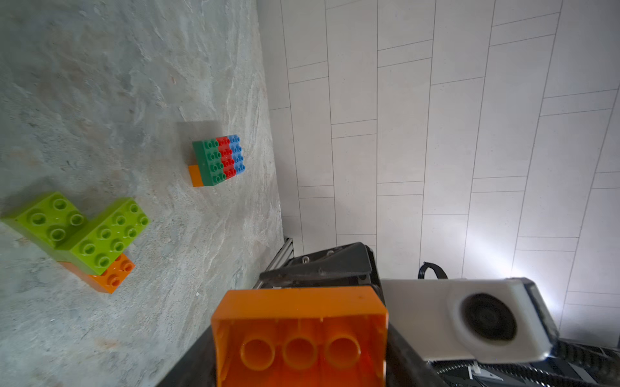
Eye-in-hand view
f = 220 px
When the block at <216, 162> is moved over to the orange brick at <299, 335>, does it end up farther from the camera or closer to it? closer
To put the orange brick at <299, 335> at the block at <216, 162>, which way in the frame must it move? Answer with up or down. up
Is the block at <216, 162> too wide relative to a 2 in gripper opening? No.
Centring the block at <216, 162> horizontally in the frame: does it need to travel right or left? right
